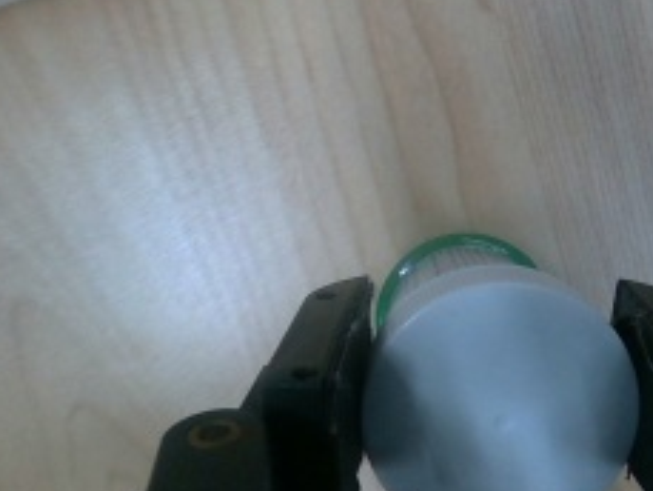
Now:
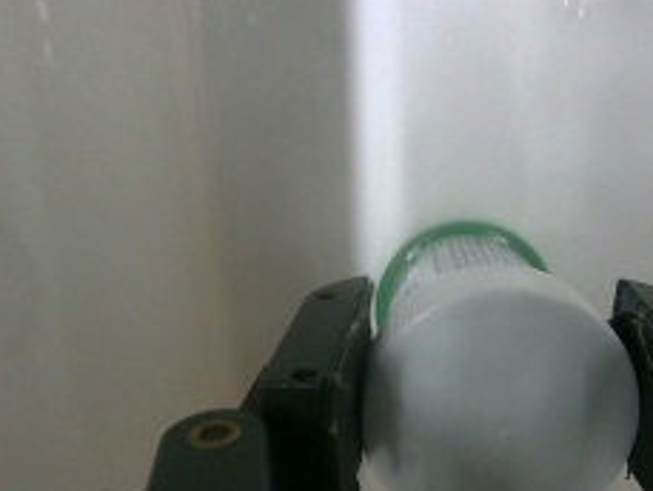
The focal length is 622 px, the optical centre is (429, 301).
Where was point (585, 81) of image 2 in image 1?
out of view
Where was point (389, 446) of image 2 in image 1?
moved
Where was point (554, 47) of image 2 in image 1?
out of view
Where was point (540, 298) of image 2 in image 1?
moved
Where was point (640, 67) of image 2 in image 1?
out of view
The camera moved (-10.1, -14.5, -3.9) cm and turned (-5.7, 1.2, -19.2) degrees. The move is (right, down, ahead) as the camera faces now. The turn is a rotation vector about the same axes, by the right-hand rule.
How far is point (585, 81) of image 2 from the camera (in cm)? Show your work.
Match in image 1: out of view, so can't triangulate
Estimated depth ≈ 13.2 cm
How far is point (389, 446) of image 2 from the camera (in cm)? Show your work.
Match in image 1: it moved, so can't triangulate
Estimated depth ≈ 8.8 cm
